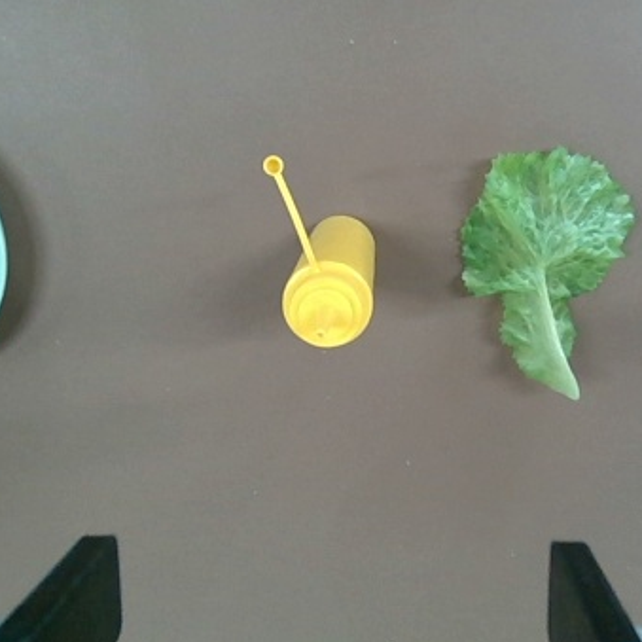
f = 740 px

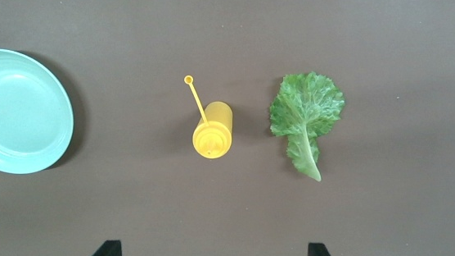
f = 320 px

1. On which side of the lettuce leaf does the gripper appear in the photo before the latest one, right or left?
left
